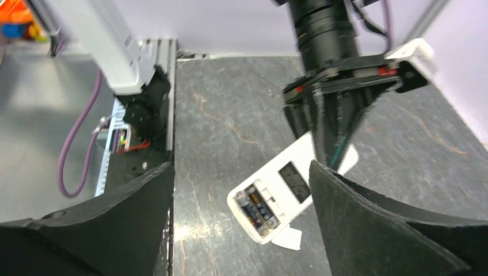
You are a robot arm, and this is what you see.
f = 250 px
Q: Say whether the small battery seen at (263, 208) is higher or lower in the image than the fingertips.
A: Lower
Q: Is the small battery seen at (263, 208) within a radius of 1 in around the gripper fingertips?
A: No
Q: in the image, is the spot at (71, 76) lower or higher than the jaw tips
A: Higher
